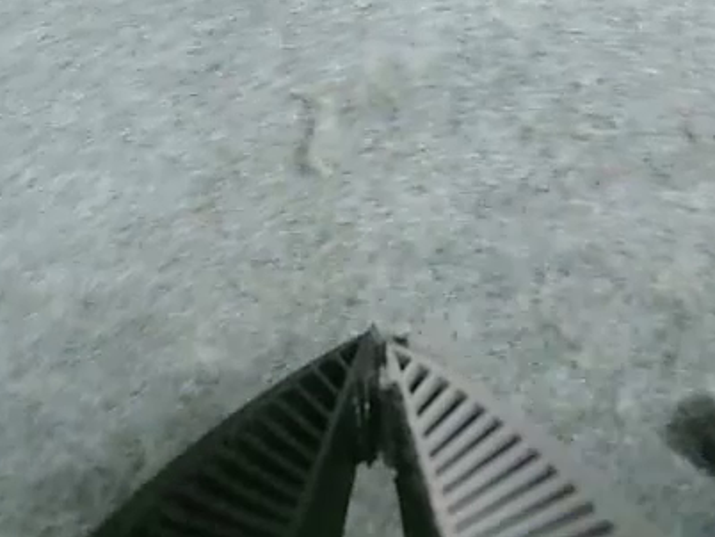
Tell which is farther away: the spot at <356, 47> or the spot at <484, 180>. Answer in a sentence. It's the spot at <356, 47>.
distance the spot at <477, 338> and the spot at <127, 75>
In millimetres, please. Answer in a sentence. My estimate is 197 mm.
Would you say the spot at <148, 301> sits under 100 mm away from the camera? no
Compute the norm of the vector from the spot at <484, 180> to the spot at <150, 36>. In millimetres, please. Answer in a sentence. It's about 176 mm.
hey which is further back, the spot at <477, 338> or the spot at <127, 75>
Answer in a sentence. The spot at <127, 75> is farther.
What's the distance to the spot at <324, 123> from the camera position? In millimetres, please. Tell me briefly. About 291 mm from the camera.
